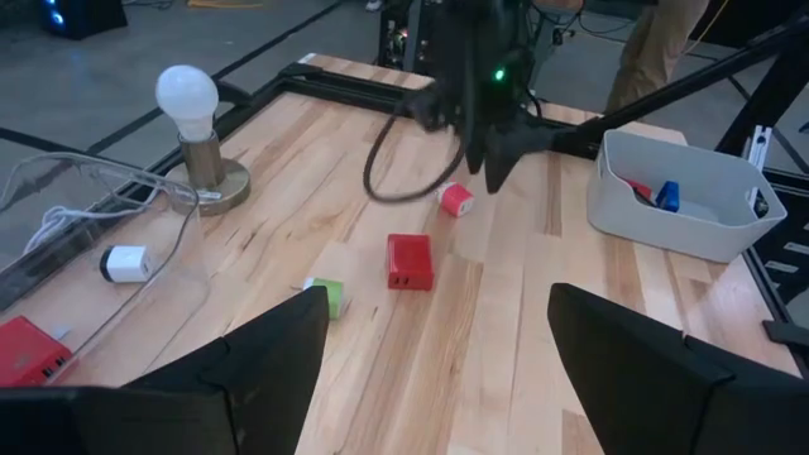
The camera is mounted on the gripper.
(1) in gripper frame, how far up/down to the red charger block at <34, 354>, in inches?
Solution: down: 5.4 inches
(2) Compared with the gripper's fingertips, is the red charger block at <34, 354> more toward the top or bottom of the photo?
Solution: bottom
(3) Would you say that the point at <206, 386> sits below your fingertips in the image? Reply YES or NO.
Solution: YES
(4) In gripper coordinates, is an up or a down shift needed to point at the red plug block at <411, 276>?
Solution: down
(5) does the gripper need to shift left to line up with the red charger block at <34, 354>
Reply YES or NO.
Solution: YES
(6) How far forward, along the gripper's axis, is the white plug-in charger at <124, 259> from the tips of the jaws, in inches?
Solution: approx. 9.8 inches
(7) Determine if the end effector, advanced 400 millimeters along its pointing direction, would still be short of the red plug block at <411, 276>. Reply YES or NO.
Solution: NO
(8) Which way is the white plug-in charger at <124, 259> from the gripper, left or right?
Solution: left
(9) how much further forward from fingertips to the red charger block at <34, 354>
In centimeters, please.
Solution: approx. 16.1 centimeters
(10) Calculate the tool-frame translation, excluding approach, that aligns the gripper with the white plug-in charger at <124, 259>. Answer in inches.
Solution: left: 10.8 inches, then down: 3.8 inches
